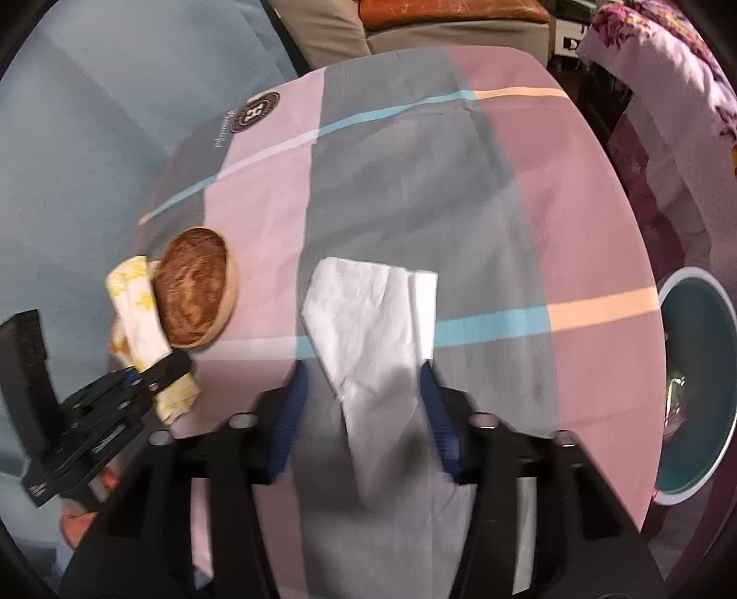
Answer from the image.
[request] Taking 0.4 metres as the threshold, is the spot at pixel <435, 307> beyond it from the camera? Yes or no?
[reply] no
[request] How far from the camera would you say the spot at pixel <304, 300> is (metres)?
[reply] Approximately 0.188 metres.
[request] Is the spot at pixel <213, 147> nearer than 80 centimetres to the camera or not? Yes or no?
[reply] yes
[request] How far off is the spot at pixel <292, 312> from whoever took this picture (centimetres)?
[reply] Around 19.0 centimetres.
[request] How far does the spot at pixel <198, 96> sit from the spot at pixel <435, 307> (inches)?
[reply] About 25.3 inches apart.
